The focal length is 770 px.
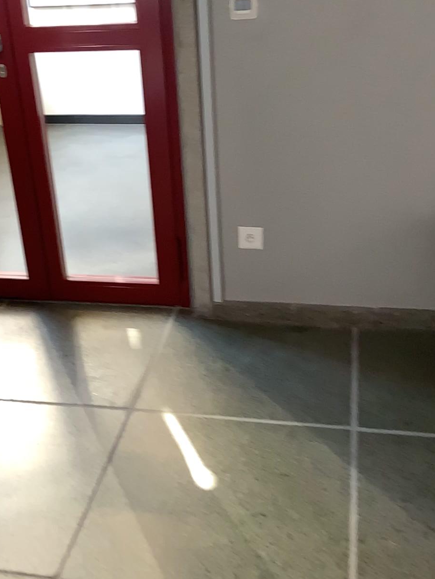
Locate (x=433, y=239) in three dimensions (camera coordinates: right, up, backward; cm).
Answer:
(74, 17, -268)

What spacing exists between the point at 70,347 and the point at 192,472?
2.78 feet

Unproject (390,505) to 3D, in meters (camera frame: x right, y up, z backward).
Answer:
(0.45, -0.56, -2.05)

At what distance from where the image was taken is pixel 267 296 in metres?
2.90

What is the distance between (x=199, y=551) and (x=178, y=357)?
35.2 inches

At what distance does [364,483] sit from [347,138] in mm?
1117

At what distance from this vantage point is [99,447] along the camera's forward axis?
230 cm

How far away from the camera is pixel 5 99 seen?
2758 millimetres

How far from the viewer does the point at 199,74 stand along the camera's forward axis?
2.53 metres

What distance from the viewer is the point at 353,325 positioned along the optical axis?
2842 millimetres

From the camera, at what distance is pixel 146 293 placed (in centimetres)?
300

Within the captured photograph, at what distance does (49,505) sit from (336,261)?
4.32 ft

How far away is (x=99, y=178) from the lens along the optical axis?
450 centimetres

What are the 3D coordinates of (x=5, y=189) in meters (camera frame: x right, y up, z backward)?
(-1.24, 0.59, -4.40)

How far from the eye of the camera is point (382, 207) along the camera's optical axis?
265 centimetres

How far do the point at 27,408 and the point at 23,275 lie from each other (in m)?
0.86

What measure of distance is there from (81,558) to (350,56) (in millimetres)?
1687

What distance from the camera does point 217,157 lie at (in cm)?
267
